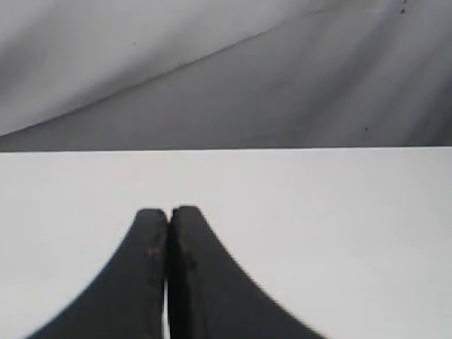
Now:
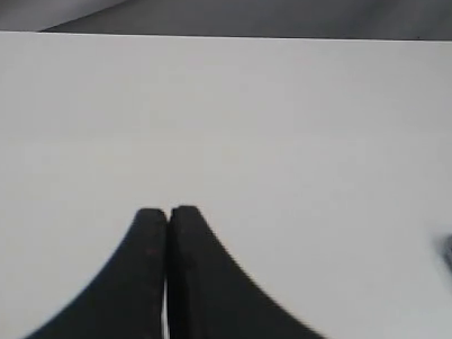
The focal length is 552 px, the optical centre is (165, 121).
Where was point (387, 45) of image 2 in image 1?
[332, 156]
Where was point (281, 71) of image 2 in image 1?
[235, 188]
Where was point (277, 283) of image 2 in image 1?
out of view
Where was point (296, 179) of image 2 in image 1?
hidden
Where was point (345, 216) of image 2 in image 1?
out of view
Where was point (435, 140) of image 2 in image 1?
[376, 263]
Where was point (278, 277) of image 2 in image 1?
out of view
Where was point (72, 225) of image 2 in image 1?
out of view
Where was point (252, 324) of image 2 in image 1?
on the gripper
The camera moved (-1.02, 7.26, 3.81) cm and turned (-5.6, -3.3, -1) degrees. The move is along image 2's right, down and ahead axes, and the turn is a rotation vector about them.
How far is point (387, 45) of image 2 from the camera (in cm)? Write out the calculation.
Match in image 1: (332, 156)
Lens distortion: small
Without the rotation = (332, 156) rotated by (5.6, 3.3, 1) degrees = (367, 105)
Shift in y = 105 − 45 = 60 px
Pixels from centre = 105 − 121 = -16 px
Depth = (focal length × move down − pixels from centre × move ahead) / shift = (552 × 7.26 − (-16) × 3.81) / 60 = (4007.52 − (-60.96)) / 60 = 4068.48 / 60 = 67.8 cm
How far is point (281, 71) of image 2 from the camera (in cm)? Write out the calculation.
Match in image 1: (235, 188)
Lens distortion: small
Without the rotation = (235, 188) rotated by (5.6, 3.3, 1) degrees = (266, 136)
Shift in y = 136 − 71 = 65 px
Pixels from centre = 136 − 121 = 15 px
Depth = (focal length × move down − pixels from centre × move ahead) / shift = (552 × 7.26 − 15 × 3.81) / 65 = (4007.52 − 57.15) / 65 = 3950.37 / 65 = 60.8 cm
